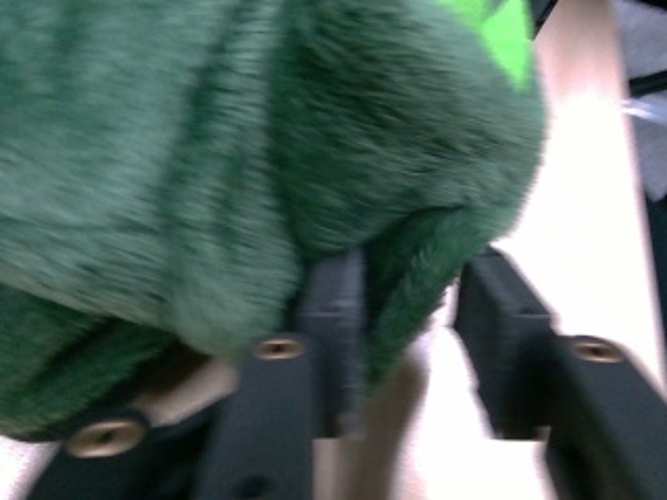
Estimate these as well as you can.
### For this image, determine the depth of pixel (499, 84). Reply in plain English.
The image puts pixel (499, 84) at a depth of 0.078 metres.

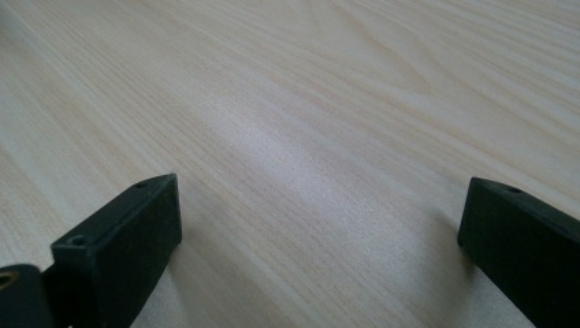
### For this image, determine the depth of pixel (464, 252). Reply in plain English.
The image puts pixel (464, 252) at a depth of 0.096 metres.

